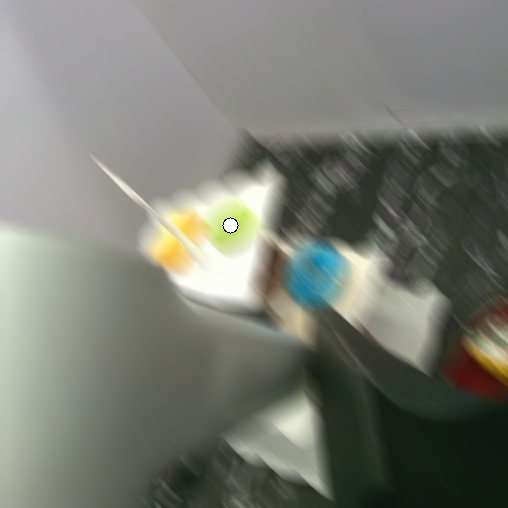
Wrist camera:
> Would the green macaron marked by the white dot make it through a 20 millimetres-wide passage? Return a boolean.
false
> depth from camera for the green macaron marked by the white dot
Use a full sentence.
The image puts the green macaron marked by the white dot at a depth of 393 millimetres.
